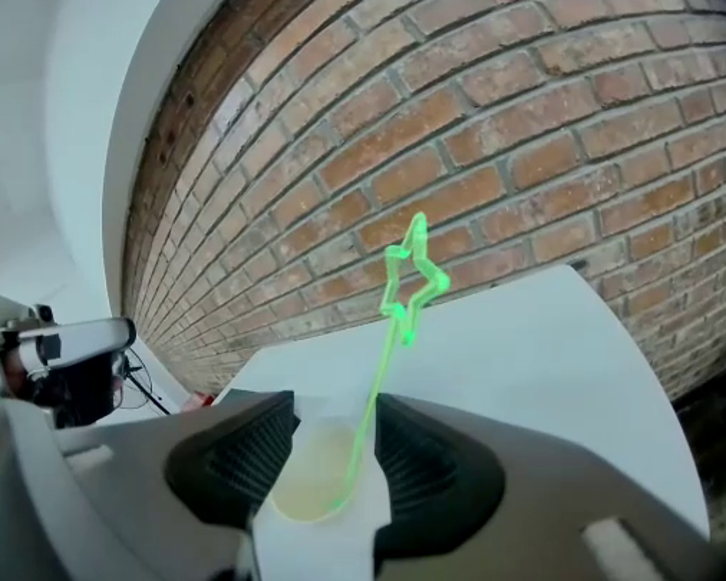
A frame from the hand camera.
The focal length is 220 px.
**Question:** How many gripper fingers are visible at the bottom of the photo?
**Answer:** Two fingers

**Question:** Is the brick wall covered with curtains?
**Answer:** No, the bricks are left exposed.

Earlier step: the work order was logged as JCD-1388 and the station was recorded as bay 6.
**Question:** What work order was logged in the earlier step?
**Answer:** JCD-1388

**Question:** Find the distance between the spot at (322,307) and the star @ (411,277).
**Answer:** 20.9 cm

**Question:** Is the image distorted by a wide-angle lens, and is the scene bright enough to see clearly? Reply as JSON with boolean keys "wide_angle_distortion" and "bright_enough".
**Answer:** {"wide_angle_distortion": true, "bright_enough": true}

